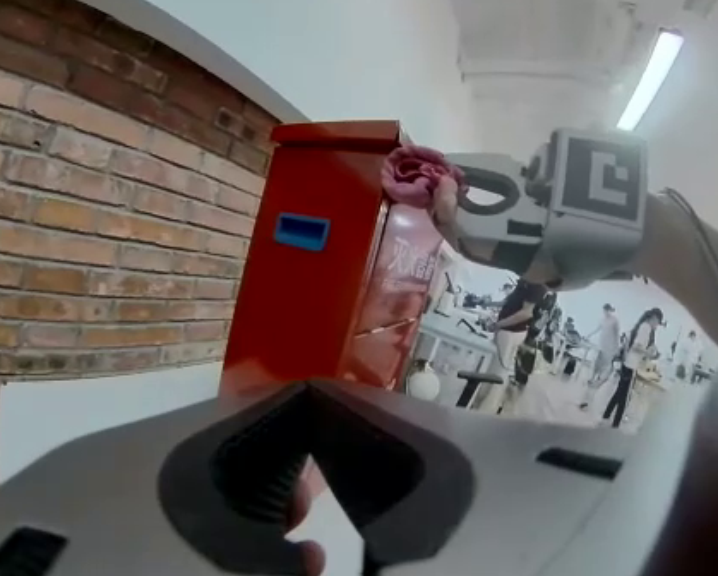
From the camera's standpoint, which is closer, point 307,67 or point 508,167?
point 508,167

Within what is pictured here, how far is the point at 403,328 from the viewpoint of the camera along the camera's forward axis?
1.458 ft

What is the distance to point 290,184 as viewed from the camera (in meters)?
0.297

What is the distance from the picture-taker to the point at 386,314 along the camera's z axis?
34.6 centimetres

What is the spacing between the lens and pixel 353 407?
0.090 metres

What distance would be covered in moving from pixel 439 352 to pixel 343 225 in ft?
12.660

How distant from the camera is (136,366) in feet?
1.475

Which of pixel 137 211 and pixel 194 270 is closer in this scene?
pixel 137 211

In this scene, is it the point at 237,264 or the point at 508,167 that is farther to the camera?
the point at 237,264

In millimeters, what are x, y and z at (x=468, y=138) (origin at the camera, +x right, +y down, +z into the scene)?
(1132, -1418, 2267)

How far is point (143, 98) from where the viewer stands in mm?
291

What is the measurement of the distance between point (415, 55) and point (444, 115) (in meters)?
0.605

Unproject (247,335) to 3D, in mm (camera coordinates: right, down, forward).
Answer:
(-146, 66, 324)

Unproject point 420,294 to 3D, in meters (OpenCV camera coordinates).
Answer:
(0.111, 0.012, 0.475)

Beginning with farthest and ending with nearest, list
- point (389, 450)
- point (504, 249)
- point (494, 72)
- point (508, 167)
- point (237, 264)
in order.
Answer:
point (494, 72)
point (237, 264)
point (508, 167)
point (504, 249)
point (389, 450)

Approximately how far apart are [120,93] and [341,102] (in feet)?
1.737

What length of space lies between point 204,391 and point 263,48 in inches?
29.69

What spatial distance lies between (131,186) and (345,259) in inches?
17.23

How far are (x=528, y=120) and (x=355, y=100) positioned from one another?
2705 mm

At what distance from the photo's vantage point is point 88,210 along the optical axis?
11.15 inches

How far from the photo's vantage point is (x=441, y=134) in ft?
4.747

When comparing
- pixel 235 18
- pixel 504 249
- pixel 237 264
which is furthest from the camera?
pixel 237 264

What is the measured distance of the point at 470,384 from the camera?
4.555 ft
